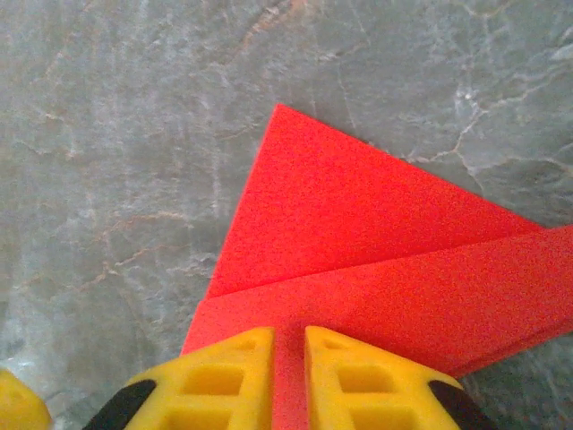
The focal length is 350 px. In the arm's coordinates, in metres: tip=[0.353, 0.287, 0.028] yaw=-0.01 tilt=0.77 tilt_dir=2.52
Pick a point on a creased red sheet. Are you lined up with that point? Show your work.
Creased red sheet: at (457, 309)
Going straight down, the gripper lands at: (294, 342)
Error right in the picture ≈ 0.041 m
Error up in the picture ≈ 0.016 m
Picture right, in the arm's axes = (cos(yaw), sin(yaw)) = (cos(-0.01), sin(-0.01)) = (1.000, -0.010)
Picture up, in the arm's axes = (-sin(yaw), cos(yaw)) = (0.010, 1.000)
Move = error right · picture right + error up · picture up = 0.041 · (1.000, -0.010) + 0.016 · (0.010, 1.000) = (0.041, 0.016) m
Target = tip + move = (0.353, 0.287) + (0.041, 0.016) = (0.394, 0.303) m
Distance to move = √(0.041² + 0.016²) = 0.044 m
Lined up (within 0.02 m)? 0.044 ≥ 0.02, so no
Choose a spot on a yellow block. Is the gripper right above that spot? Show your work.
Yellow block: at (22, 409)
Going straight down, the gripper lands at: (294, 342)
Error right in the picture ≈ -0.131 m
Error up in the picture ≈ -0.056 m
Picture right, in the arm's axes = (cos(yaw), sin(yaw)) = (cos(-0.01), sin(-0.01)) = (1.000, -0.010)
Picture up, in the arm's axes = (-sin(yaw), cos(yaw)) = (0.010, 1.000)
Move = error right · picture right + error up · picture up = -0.131 · (1.000, -0.010) + (-0.056) · (0.010, 1.000) = (-0.132, -0.055) m
Target = tip + move = (0.353, 0.287) + (-0.132, -0.055) = (0.221, 0.232) m
Distance to move = √((-0.132)² + (-0.055)²) = 0.143 m
Lined up (within 0.02 m)? 0.143 ≥ 0.02, so no
